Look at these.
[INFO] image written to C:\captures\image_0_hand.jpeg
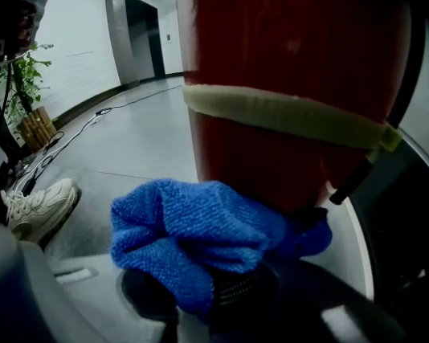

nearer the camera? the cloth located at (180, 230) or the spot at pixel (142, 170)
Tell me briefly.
Should be the cloth located at (180, 230).

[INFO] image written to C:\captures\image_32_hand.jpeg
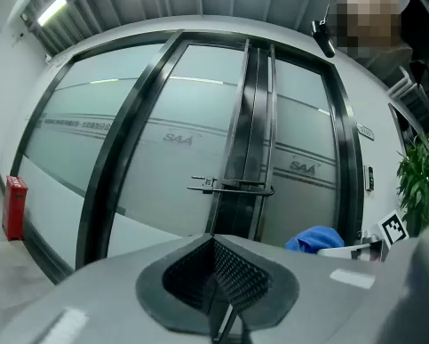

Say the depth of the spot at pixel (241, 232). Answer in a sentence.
The spot at pixel (241, 232) sits about 67.9 cm away.

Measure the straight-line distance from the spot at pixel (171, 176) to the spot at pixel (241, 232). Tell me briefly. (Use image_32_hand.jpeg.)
About 51.5 cm apart.

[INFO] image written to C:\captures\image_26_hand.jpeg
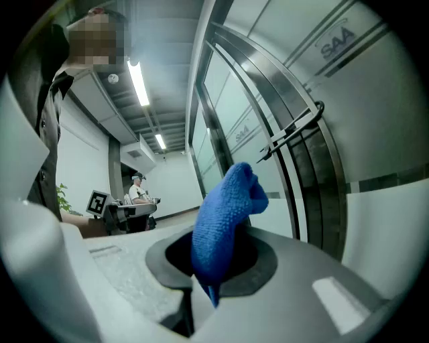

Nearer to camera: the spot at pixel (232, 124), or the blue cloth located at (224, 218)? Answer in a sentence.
That would be the blue cloth located at (224, 218).

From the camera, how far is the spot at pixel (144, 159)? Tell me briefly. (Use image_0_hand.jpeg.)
Depth: 26.5 cm.

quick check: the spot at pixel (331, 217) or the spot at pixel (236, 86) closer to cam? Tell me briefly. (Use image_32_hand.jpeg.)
Going with the spot at pixel (331, 217).

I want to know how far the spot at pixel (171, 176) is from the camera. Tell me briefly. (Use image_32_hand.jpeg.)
Maybe 77.7 cm.

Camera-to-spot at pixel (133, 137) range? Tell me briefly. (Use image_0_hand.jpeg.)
Close to 35.6 cm.

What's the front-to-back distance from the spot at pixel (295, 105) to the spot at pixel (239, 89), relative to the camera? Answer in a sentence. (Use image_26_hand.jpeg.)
My estimate is 32.0 cm.

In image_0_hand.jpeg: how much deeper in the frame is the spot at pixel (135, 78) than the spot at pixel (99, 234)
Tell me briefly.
196.9 cm more distance.

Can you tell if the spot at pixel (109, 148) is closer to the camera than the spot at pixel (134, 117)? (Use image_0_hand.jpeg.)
yes

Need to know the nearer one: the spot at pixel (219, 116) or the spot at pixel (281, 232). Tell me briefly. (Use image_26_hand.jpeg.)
Closer: the spot at pixel (281, 232)

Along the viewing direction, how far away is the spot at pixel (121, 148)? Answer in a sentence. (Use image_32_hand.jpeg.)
That's 81.4 cm.

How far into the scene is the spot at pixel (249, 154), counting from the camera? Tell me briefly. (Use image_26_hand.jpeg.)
Estimated at 80.8 cm.

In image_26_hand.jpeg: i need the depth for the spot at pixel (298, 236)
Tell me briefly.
39.7 cm from the camera.

